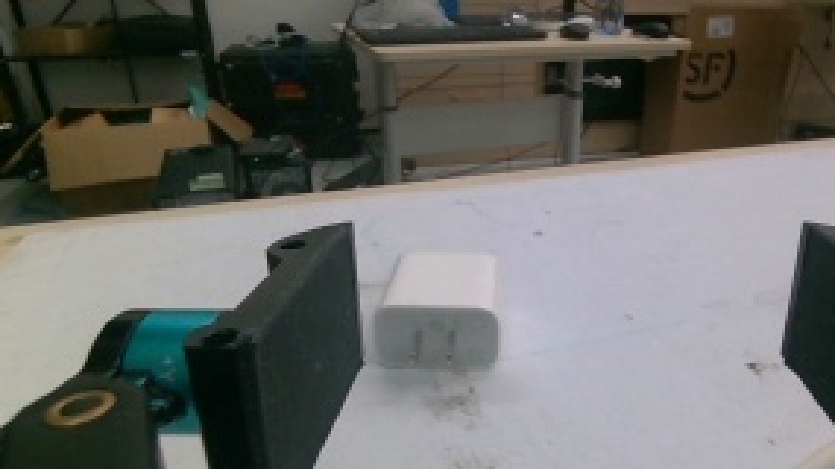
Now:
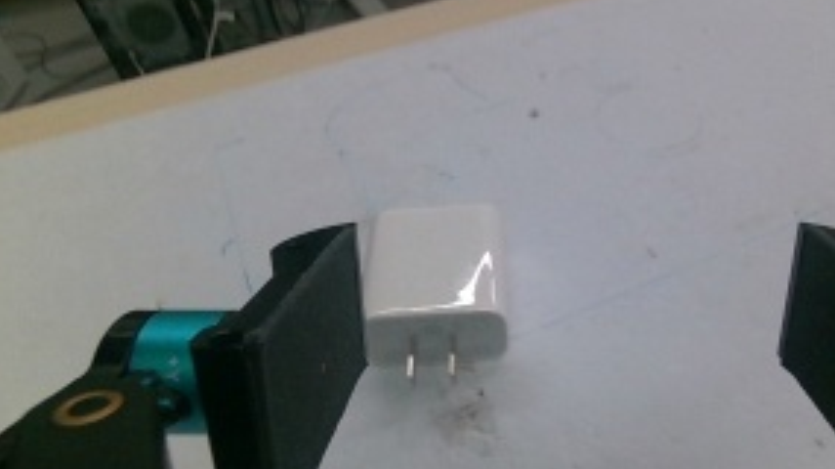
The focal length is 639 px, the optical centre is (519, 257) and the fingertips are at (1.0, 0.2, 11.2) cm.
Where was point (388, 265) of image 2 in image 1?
[402, 287]
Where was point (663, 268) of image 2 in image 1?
[639, 326]
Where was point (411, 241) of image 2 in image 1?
[423, 273]
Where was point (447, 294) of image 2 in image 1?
[451, 298]
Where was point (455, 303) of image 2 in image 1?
[457, 302]
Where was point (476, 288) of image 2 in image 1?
[476, 296]
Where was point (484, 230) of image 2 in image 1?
[486, 269]
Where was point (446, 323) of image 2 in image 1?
[448, 320]
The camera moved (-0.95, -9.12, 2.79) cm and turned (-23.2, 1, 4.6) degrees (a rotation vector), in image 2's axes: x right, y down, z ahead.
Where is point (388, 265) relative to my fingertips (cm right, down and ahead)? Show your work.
In image 1: (402, 287)
Lens distortion: small
With the camera's turn undone = (402, 287) rotated by (23.2, -1, -4.6) degrees = (374, 29)
Parallax in y = 29 - 265 = -236 px
Pixels from centre = 29 - 257 = -228 px
Depth = (focal length * move down - pixels from centre * move ahead) / parallax = (639 * (-9.12) - (-228) * 2.79) / (-236) = (-5827.68 - (-636.12)) / (-236) = -5191.56 / (-236) = 22.0 cm
Right of the camera = (x - centre x) * depth / focal length = (388 - 519) * 22.0 / 639 = -4.5 cm
Down from the camera = (y - centre y) * depth / focal length = (265 - 257) * 22.0 / 639 = 0.3 cm
Offset = (right, down, depth) - fingertips = (-4.5, 0.3, 22.0) - (1.0, 0.2, 11.2) = (-5.5, 0.1, 10.8) cm
Between the fingers? no
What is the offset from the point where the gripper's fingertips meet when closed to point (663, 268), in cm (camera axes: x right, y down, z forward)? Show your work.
In image 1: (639, 326)
Lens distortion: small
With the camera's turn undone = (639, 326) rotated by (23.2, -1, -4.6) degrees = (627, 52)
Parallax in y = 52 - 268 = -216 px
Pixels from centre = 52 - 257 = -205 px
Depth = (focal length * move down - pixels from centre * move ahead) / parallax = (639 * (-9.12) - (-205) * 2.79) / (-216) = (-5827.68 - (-571.95)) / (-216) = -5255.73 / (-216) = 24.3 cm
Right of the camera = (x - centre x) * depth / focal length = (663 - 519) * 24.3 / 639 = 5.5 cm
Down from the camera = (y - centre y) * depth / focal length = (268 - 257) * 24.3 / 639 = 0.4 cm
Offset = (right, down, depth) - fingertips = (5.5, 0.4, 24.3) - (1.0, 0.2, 11.2) = (4.5, 0.2, 13.1) cm
Between the fingers? no
